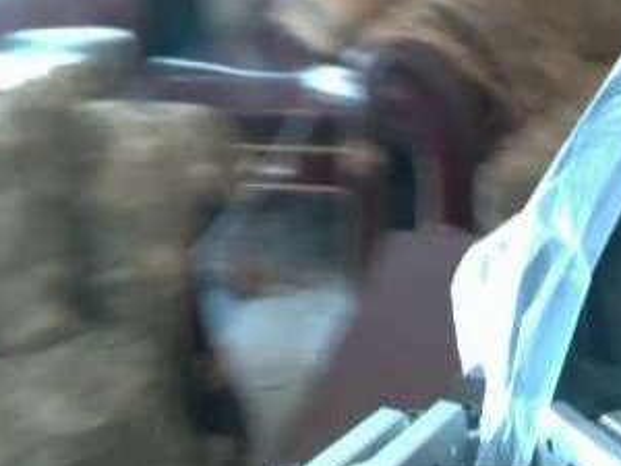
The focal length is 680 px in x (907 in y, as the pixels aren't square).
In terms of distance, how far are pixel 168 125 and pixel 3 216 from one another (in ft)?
0.970

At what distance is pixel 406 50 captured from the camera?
1044 millimetres

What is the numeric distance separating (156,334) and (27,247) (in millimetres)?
239

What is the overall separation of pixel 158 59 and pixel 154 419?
1.520m

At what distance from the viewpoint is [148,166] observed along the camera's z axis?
1342 mm

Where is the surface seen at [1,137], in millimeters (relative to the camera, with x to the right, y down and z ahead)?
(-539, -133, 1334)

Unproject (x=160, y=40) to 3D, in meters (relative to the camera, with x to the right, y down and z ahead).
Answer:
(-0.521, -0.525, 2.546)

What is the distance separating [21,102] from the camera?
1.347m

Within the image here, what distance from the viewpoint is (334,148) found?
1817mm

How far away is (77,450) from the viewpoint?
1080 mm

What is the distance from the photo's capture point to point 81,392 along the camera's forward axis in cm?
117.6

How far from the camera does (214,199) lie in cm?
131.1

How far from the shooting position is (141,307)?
132.7 cm

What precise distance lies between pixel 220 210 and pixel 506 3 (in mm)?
744

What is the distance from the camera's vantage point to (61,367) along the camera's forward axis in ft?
4.052

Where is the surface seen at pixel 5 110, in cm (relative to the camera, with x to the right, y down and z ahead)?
(-54.3, -17.2, 135.7)
